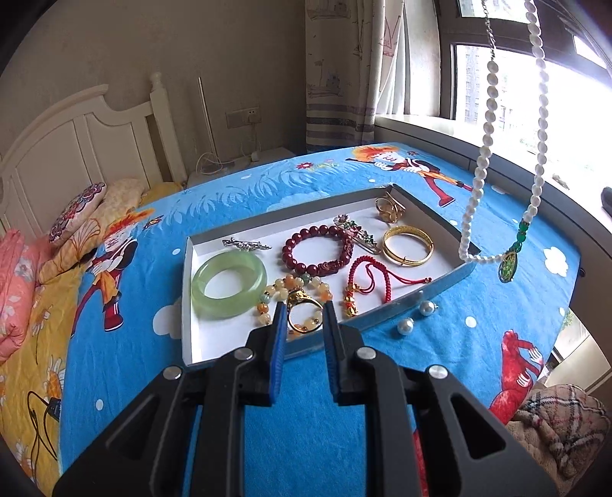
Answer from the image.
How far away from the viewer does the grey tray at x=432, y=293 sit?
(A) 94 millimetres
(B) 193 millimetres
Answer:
(B)
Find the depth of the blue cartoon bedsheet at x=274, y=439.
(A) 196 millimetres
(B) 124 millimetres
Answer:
(B)
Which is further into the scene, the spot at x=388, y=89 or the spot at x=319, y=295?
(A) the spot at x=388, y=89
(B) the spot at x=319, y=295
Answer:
(A)
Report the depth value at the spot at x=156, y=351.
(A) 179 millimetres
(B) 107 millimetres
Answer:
(A)
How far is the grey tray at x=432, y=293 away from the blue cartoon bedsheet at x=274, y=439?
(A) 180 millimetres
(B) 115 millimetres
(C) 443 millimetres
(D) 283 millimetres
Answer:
(A)
